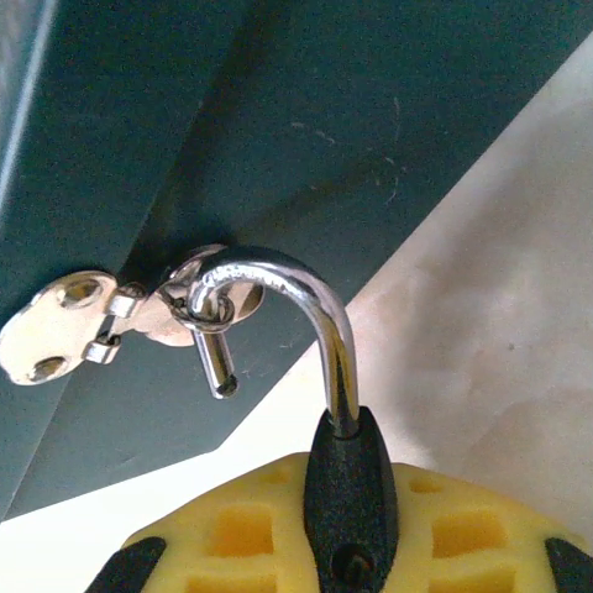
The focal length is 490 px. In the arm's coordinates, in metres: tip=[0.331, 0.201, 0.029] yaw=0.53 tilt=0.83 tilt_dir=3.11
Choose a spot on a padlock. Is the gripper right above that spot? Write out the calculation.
Padlock: at (347, 475)
Going straight down, the gripper lands at: (393, 458)
Error right in the image ≈ 0.013 m, after correcting for the viewing angle (in raw pixels, the point is left of the landing spot)
Error up in the image ≈ 0.009 m, after correcting for the viewing angle (in raw pixels, the point is below the landing spot)
Image right, in the arm's axes = (cos(yaw), sin(yaw)) = (cos(0.53), sin(0.53)) = (0.863, 0.506)
Image up, in the arm's axes = (-sin(yaw), cos(yaw)) = (-0.506, 0.863)
Move = error right × image right + error up × image up = 0.013 × (0.863, 0.506) + 0.009 × (-0.506, 0.863) = (0.007, 0.014) m
New position = tip + move = (0.331, 0.201) + (0.007, 0.014) = (0.338, 0.215) m
Distance to move = √(0.007² + 0.014²) = 0.016 m
Lined up (within 0.02 m)? 0.016 < 0.02, so yes
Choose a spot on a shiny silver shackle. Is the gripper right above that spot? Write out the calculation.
Shiny silver shackle: at (309, 290)
Going straight down, the gripper lands at: (393, 458)
Error right in the image ≈ 0.014 m, after correcting for the viewing angle (in raw pixels, the point is left of the landing spot)
Error up in the image ≈ 0.038 m
Image right, in the arm's axes = (cos(yaw), sin(yaw)) = (cos(0.53), sin(0.53)) = (0.863, 0.506)
Image up, in the arm's axes = (-sin(yaw), cos(yaw)) = (-0.506, 0.863)
Move = error right × image right + error up × image up = 0.014 × (0.863, 0.506) + 0.038 × (-0.506, 0.863) = (-0.007, 0.040) m
New position = tip + move = (0.331, 0.201) + (-0.007, 0.040) = (0.324, 0.241) m
Distance to move = √((-0.007)² + 0.040²) = 0.041 m
Lined up (within 0.02 m)? 0.041 ≥ 0.02, so no
